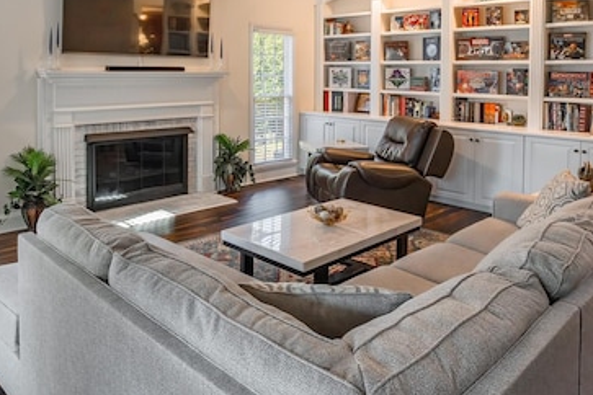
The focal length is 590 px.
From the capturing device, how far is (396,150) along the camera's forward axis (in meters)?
6.25

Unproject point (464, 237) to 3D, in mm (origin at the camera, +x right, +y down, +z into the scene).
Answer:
(960, 234, 3550)

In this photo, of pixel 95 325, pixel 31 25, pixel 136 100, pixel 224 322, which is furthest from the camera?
pixel 136 100

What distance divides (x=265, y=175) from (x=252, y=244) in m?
4.23

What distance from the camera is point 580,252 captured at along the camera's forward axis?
1.82 metres

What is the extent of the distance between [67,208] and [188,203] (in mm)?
4012

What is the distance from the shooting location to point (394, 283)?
2754 mm

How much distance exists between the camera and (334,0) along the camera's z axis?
8150mm

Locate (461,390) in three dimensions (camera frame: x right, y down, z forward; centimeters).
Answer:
(31, 37, 116)

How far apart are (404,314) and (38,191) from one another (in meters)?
4.38

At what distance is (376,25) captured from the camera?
7.42 m

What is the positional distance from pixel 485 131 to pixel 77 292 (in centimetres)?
543

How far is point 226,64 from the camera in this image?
22.6ft

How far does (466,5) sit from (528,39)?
2.48 ft

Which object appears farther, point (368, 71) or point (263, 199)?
point (368, 71)

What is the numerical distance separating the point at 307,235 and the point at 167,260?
2035mm

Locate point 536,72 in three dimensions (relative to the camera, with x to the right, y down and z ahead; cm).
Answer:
(236, -124, 622)

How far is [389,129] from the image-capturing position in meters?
6.51

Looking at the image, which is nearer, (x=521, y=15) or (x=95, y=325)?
(x=95, y=325)

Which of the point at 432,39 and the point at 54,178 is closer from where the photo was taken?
the point at 54,178

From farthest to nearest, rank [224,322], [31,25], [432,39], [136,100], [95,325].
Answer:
[432,39] → [136,100] → [31,25] → [95,325] → [224,322]

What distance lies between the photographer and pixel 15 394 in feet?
7.29

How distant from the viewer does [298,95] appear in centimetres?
803
